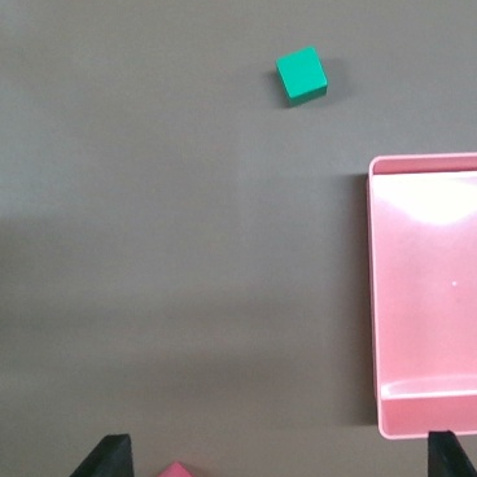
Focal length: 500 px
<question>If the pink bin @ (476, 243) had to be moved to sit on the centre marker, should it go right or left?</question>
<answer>left</answer>
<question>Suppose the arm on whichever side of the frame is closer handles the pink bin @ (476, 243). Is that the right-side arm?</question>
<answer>yes</answer>
